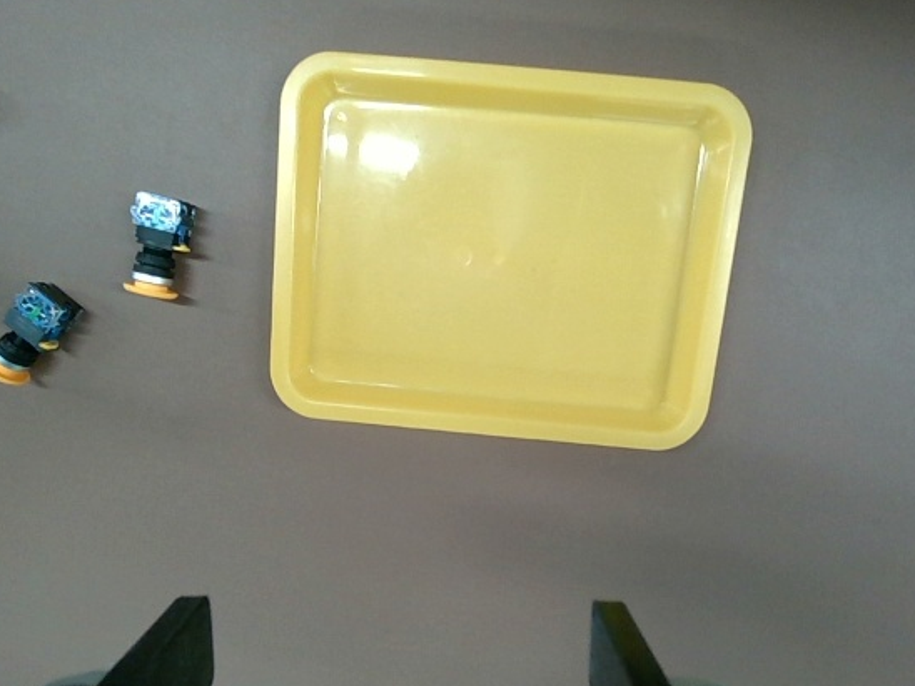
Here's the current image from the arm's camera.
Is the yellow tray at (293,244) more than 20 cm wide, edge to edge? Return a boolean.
true
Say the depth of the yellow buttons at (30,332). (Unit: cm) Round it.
49 cm or so.
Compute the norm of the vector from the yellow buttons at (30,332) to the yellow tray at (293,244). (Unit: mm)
It's about 219 mm.
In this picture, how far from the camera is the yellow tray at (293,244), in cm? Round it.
Roughly 47 cm from the viewpoint.
